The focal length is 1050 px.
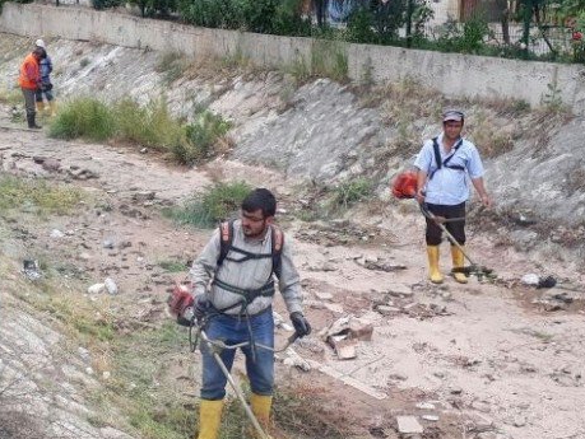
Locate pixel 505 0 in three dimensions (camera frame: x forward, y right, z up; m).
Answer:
(13.56, 2.61, 2.70)

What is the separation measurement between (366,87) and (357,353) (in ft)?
23.5

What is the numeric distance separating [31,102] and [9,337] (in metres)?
13.0

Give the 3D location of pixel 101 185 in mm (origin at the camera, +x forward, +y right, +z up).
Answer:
(14375, -2629, 476)

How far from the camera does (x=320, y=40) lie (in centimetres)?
1594

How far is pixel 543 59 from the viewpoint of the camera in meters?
13.1

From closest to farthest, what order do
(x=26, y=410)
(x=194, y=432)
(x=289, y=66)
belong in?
(x=26, y=410)
(x=194, y=432)
(x=289, y=66)

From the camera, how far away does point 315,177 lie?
14.0m

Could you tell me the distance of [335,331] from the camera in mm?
8873

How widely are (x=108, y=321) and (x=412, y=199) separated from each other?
4.51 m

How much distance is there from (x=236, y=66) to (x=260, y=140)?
276cm

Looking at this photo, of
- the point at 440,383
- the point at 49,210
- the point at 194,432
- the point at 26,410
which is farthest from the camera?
the point at 49,210

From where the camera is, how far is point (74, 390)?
6360 millimetres

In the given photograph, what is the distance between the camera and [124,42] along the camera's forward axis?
21555mm

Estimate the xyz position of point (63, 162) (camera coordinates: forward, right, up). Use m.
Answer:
(15.76, -3.47, 0.87)

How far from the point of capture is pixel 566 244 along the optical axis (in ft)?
35.3

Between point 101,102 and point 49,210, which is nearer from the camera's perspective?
point 49,210

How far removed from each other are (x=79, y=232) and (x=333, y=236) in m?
2.87

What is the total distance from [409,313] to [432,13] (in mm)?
6679

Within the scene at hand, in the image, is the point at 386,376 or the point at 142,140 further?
the point at 142,140

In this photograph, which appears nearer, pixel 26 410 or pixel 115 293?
pixel 26 410

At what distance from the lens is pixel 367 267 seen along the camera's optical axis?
35.7 feet

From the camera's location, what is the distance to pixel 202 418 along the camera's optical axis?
6.50 meters
